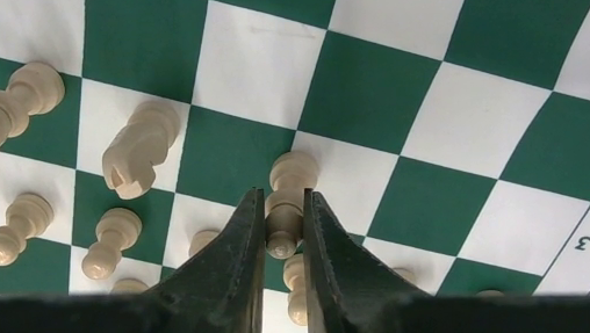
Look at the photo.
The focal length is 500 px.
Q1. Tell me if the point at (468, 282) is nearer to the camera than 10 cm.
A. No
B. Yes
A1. A

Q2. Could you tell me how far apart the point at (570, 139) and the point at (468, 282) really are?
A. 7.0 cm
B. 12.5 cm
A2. A

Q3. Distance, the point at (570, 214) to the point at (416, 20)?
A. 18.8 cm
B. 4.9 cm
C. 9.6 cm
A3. C

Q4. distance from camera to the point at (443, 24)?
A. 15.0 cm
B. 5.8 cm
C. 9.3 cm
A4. A

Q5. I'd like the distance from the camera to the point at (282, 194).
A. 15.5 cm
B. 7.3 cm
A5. A

